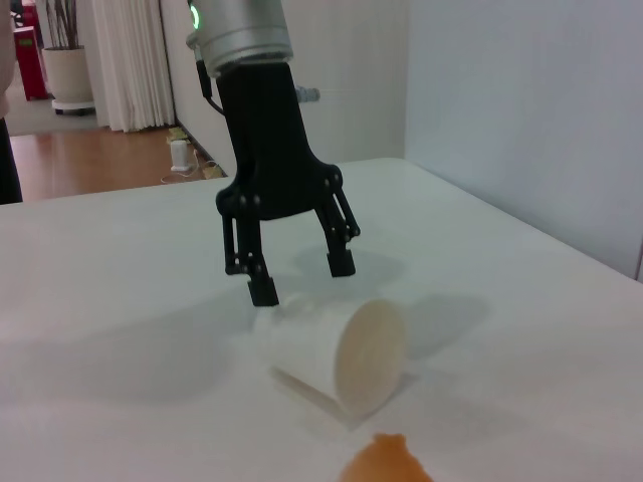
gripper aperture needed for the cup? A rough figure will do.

approx. 6 cm

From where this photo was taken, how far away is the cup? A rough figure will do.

approx. 35 cm

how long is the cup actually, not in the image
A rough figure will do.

approx. 9 cm

